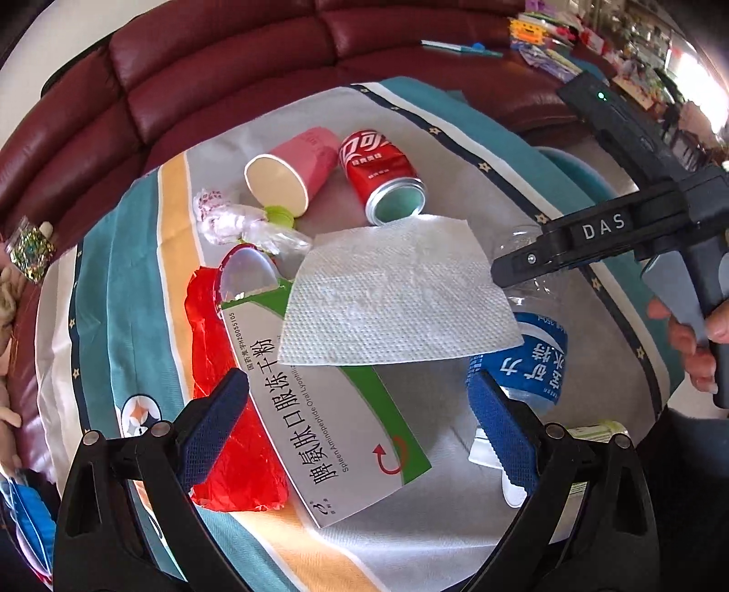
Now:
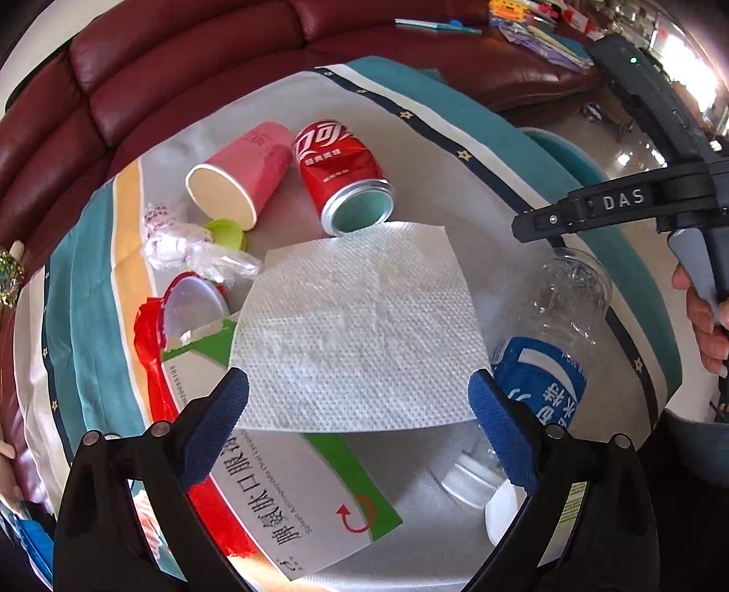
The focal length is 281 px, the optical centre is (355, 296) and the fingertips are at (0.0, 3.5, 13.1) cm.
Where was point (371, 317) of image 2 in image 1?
[410, 275]
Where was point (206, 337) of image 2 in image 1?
[264, 293]
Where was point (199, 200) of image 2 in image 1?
[253, 188]
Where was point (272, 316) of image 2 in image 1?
[325, 276]
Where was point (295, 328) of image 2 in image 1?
[345, 284]
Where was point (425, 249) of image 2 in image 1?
[452, 234]
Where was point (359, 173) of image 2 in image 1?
[397, 173]
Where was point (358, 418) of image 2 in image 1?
[400, 351]
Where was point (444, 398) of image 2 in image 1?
[474, 334]
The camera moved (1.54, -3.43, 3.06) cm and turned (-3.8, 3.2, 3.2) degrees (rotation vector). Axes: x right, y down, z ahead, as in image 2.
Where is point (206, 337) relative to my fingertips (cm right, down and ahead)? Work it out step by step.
Same point in image 1: (264, 293)
Lens distortion: too large to triangulate
Depth by eye ≈ 14.4 cm
Right of the camera ≈ -8.6 cm
Down from the camera ≈ 2.4 cm
Offset = (right, down, depth) - fingertips = (-8.6, 2.4, 14.4) - (0.0, 3.5, 13.1) = (-8.6, -1.1, 1.3) cm
Would closing now pinch that exact spot? no
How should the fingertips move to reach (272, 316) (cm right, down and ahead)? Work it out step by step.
Same point in image 1: (325, 276)
Lens distortion: small
Corrected for the turn = (325, 276) rotated by (3.8, -3.2, -3.2) degrees = (307, 259)
Parallax in y = 259 - 316 = -57 px
Pixels from centre = 259 - 296 = -37 px
Depth = (focal length × move down - pixels from centre × move ahead) / parallax = (281 × (-3.43) - (-37) × 3.06) / (-57) = (-963.83 - (-113.22)) / (-57) = -850.61 / (-57) = 14.9 cm
Right of the camera ≈ -4.6 cm
Down from the camera ≈ 1.1 cm
Offset = (right, down, depth) - fingertips = (-4.6, 1.1, 14.9) - (0.0, 3.5, 13.1) = (-4.6, -2.4, 1.8) cm
Would closing now pinch that exact spot? no
